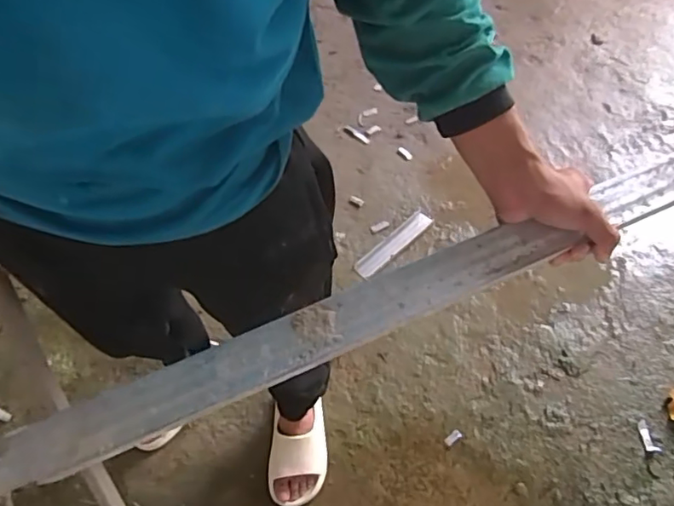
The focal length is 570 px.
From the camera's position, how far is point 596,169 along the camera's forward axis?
1554 mm

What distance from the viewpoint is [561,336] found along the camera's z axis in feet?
4.234

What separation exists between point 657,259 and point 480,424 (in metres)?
0.659

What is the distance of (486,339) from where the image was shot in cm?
130.8

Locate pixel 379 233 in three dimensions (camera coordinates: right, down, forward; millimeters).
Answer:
(114, -42, 1446)

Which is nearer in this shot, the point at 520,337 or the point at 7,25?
the point at 7,25

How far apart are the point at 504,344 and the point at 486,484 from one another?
0.327 m

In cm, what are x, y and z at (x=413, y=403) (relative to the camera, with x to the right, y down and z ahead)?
(17.5, 34.1, 123.2)

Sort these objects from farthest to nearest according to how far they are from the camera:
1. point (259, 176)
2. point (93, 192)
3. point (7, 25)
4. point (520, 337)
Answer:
1. point (520, 337)
2. point (259, 176)
3. point (93, 192)
4. point (7, 25)

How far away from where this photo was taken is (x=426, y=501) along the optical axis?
1127 mm

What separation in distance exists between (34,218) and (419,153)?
1.238 meters

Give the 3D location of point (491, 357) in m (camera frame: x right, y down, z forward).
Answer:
(0.365, 0.249, 1.285)

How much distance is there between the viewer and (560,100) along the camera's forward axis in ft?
5.532

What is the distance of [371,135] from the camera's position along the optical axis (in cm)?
161.8

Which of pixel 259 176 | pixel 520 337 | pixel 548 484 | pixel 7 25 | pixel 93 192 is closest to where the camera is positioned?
pixel 7 25

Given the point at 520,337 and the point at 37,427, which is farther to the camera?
the point at 520,337

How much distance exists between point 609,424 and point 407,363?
464 mm

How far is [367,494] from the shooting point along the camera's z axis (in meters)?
1.146

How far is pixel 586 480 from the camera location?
111.3 cm

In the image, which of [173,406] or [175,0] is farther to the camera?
[173,406]

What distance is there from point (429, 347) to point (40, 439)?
971mm

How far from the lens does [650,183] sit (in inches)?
20.41

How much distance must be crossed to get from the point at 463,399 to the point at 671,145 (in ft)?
3.214
